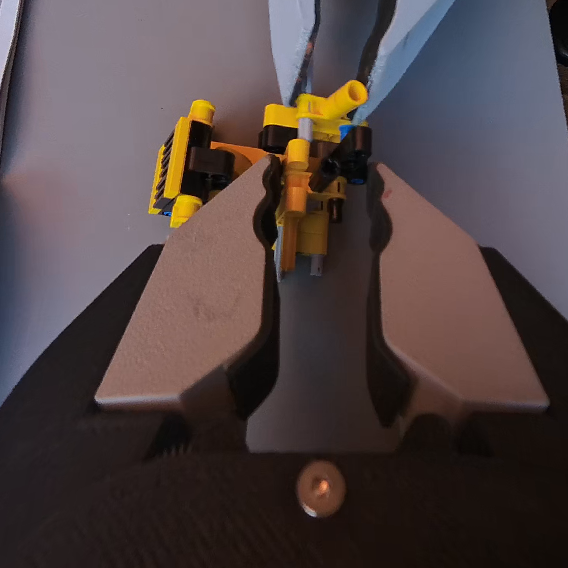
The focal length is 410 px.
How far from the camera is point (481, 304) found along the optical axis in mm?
78

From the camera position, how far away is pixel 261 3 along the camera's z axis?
171 mm

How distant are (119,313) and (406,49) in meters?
0.110

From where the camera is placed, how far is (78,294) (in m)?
0.153

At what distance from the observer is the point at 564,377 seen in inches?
2.61

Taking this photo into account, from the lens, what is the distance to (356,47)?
0.585 feet

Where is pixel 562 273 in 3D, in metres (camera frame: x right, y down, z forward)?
(0.137, -0.007, 0.190)

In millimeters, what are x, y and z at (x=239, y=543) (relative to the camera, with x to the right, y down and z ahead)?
(-4, 27, 53)

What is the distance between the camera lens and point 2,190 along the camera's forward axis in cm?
15.0

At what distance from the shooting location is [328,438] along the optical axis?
165mm

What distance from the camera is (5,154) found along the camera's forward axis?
5.93 inches

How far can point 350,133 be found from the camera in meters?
0.126

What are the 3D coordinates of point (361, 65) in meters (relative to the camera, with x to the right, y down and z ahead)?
(0.026, -0.071, 0.120)
